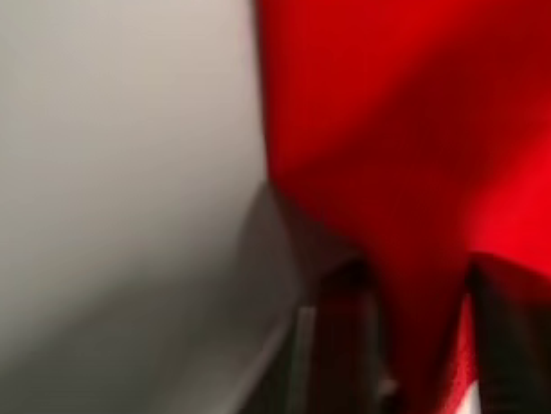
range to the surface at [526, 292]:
3.0 inches
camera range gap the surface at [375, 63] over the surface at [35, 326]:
0.9 inches
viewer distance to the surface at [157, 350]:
3.2 inches
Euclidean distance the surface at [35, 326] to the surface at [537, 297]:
2.1 inches
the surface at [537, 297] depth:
3.0 inches
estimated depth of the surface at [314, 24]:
3.6 inches
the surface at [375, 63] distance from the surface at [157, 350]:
1.8 inches
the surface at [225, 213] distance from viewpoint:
3.4 inches
